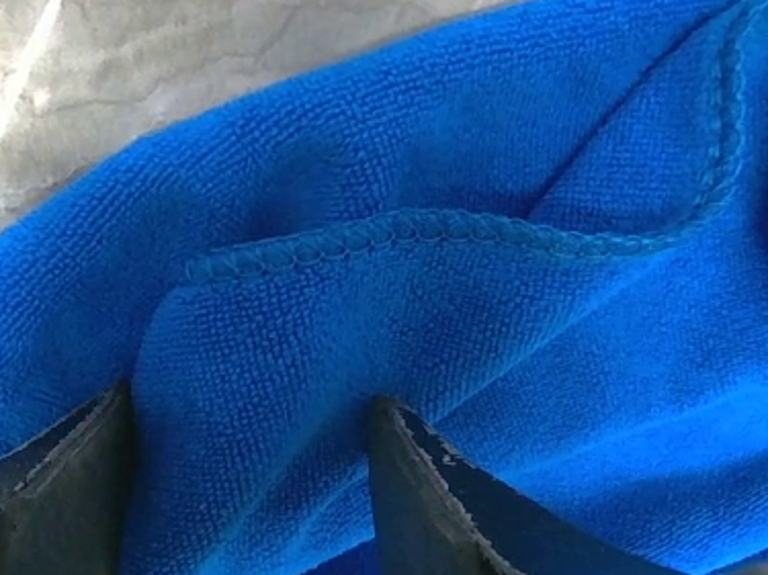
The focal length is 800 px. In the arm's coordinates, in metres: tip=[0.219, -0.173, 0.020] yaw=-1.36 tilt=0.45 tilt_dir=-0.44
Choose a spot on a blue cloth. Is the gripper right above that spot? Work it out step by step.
Blue cloth: pixel (615, 222)
Going straight down, the gripper lands at: (249, 409)
Offset right in the picture: about 0.058 m
Offset up in the picture: about 0.038 m
Picture right, in the arm's axes = (cos(yaw), sin(yaw)) = (cos(-1.36), sin(-1.36)) = (0.209, -0.978)
Picture up, in the arm's axes = (-sin(yaw), cos(yaw)) = (0.978, 0.209)
Move = offset right * picture right + offset up * picture up = 0.058 * (0.209, -0.978) + 0.038 * (0.978, 0.209) = (0.049, -0.049) m
New position = tip + move = (0.219, -0.173) + (0.049, -0.049) = (0.268, -0.222) m
Distance to move = sqrt(0.049^2 + (-0.049)^2) = 0.069 m
Lined up (within 0.02 m)? 0.069 >= 0.02, so no
